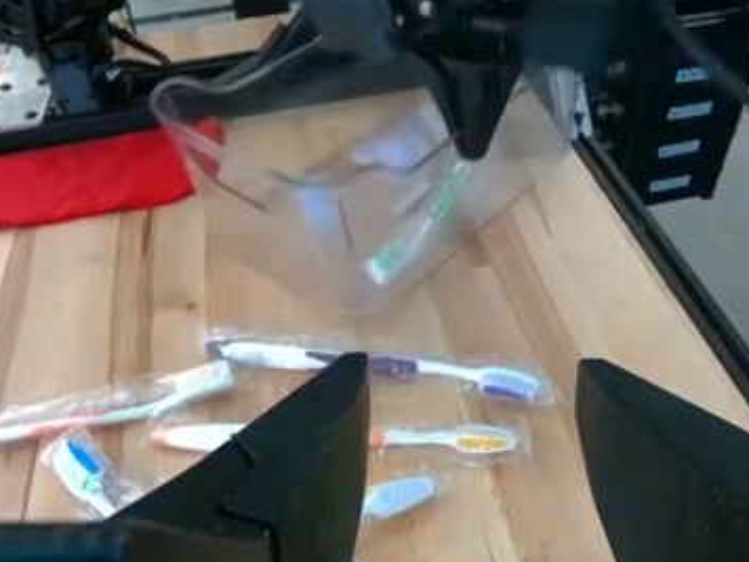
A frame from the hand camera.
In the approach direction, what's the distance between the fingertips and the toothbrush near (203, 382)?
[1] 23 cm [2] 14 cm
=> 1
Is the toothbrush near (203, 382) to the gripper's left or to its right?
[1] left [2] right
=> 1
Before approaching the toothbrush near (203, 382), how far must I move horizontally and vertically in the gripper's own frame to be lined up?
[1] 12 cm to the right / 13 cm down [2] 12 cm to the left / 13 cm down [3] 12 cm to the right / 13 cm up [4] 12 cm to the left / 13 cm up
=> 2
